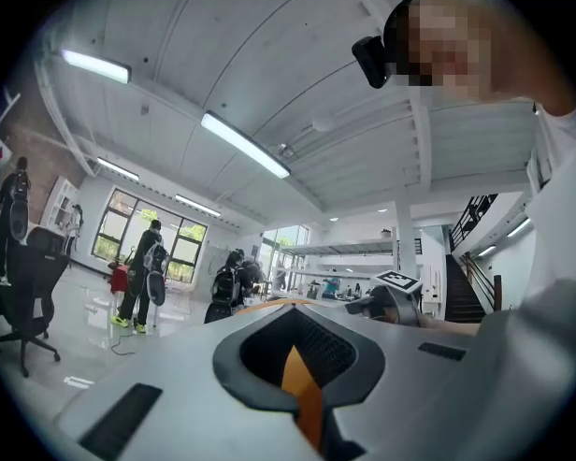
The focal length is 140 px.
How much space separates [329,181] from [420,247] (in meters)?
6.982

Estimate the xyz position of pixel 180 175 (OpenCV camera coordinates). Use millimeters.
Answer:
(-2391, -1252, 2640)

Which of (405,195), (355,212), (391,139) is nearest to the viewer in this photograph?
(391,139)

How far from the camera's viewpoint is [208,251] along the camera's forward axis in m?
4.584

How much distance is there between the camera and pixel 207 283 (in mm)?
4350

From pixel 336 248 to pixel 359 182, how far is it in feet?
3.883

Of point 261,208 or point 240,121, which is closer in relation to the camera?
point 240,121

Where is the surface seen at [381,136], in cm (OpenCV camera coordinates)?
(110.2, -114.2, 133.5)

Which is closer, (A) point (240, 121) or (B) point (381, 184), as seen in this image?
(A) point (240, 121)

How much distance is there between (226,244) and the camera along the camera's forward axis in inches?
204.91

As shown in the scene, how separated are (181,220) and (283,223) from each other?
3.722m

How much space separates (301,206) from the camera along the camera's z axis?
330.1 cm

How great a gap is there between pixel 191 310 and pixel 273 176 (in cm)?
374.4

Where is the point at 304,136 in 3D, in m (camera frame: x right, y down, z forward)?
(0.203, -1.201, 1.607)

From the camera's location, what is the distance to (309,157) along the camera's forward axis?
6.287 feet

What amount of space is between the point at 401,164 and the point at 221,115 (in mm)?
2506

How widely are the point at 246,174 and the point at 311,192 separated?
128.8 centimetres

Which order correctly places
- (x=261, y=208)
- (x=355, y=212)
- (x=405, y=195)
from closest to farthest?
(x=405, y=195)
(x=355, y=212)
(x=261, y=208)

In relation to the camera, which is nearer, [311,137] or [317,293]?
[311,137]

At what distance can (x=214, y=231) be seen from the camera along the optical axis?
499.5cm

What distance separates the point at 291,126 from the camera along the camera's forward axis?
1.512 metres

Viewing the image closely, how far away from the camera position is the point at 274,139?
1.727m

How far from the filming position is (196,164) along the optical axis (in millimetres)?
2305
